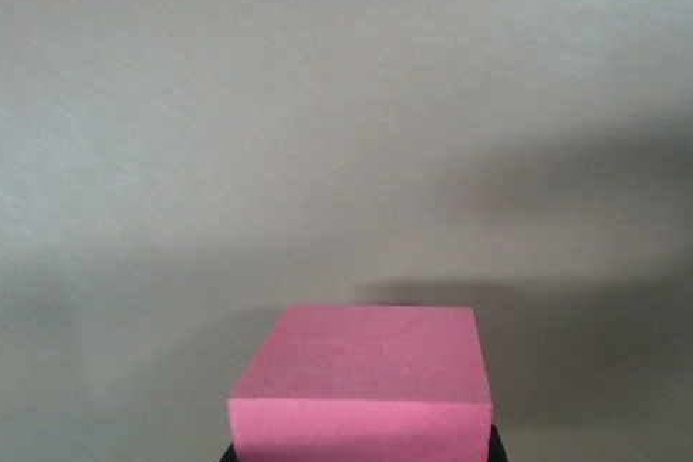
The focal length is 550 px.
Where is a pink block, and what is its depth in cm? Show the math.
Position in the image: (361, 408)
Endpoints: (236, 449), (486, 449)
Size in pixels = 486 - 236 = 250 px
True size ≈ 5.8 cm
Distance from the camera = focal length · true size / size in pixels = 550 · 5.8 / 250 = 12.8 cm
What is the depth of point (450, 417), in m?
0.123
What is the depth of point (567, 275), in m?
0.221
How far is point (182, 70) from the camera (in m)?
0.205
